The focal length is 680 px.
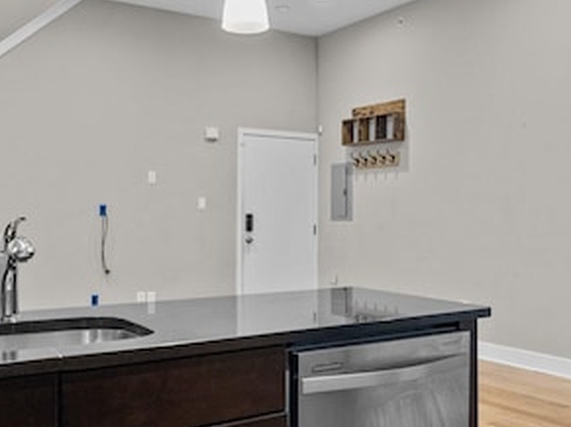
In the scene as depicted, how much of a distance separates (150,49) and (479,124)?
125 inches

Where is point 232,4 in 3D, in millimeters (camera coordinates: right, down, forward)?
(-200, -797, 2616)

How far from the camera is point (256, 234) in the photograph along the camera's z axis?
279 inches

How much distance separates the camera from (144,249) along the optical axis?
258 inches

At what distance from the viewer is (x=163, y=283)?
21.8ft

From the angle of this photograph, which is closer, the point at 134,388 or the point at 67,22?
the point at 134,388

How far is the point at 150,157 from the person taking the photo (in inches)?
259

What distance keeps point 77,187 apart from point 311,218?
2.44 meters

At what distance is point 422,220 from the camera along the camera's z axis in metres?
6.05

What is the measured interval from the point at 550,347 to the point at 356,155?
2.76 metres

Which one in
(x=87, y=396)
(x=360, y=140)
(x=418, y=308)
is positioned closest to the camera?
(x=87, y=396)

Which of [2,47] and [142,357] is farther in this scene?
[2,47]

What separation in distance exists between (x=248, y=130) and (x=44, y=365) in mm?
5835

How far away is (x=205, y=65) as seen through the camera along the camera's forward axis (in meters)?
6.85

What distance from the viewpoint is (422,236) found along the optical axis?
605 cm

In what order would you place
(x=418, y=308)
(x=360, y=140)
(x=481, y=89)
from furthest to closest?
(x=360, y=140) → (x=481, y=89) → (x=418, y=308)

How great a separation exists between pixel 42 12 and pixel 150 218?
7.47ft

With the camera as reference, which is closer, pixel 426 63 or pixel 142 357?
pixel 142 357

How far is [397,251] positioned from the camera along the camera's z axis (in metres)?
6.35

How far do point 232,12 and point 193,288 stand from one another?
4500 mm

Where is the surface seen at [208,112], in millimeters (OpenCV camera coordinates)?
(-759, -1009, 6856)

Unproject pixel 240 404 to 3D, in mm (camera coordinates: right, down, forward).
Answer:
(-101, 434, 1554)

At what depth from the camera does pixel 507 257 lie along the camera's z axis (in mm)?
5258
